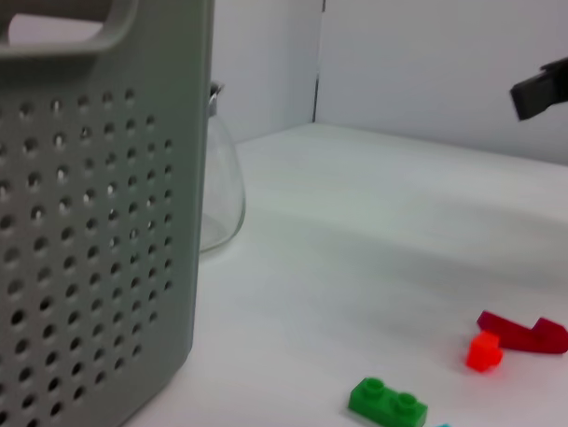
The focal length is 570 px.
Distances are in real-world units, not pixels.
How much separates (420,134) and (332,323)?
1.808ft

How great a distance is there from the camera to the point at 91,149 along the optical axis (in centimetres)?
17.8

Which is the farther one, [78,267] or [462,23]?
[462,23]

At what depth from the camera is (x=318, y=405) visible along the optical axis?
10.38 inches

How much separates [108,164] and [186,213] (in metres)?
0.05

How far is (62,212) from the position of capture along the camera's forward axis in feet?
0.57

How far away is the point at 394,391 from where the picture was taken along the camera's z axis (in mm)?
262

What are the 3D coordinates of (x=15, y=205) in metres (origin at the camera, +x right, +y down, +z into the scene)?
(-0.074, -0.002, 0.158)

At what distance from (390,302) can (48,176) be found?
0.25m

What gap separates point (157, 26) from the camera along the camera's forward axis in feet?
0.63

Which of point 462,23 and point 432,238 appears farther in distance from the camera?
point 462,23

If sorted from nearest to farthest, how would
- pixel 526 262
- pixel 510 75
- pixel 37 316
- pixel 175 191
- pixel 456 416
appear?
pixel 37 316, pixel 175 191, pixel 456 416, pixel 526 262, pixel 510 75

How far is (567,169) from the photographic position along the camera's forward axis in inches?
27.96

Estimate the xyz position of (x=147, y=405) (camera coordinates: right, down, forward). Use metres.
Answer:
(-0.061, 0.086, 0.254)

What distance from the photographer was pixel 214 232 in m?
0.41

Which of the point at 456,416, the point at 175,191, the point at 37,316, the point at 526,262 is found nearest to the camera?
the point at 37,316

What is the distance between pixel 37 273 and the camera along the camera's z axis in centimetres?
17.0

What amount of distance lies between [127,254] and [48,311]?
36 millimetres

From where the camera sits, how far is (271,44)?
2.435 feet

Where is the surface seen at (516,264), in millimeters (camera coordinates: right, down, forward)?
(174, 39, 432)

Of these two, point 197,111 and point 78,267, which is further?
point 197,111

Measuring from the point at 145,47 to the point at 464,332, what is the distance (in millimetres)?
245

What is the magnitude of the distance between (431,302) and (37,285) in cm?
26.1
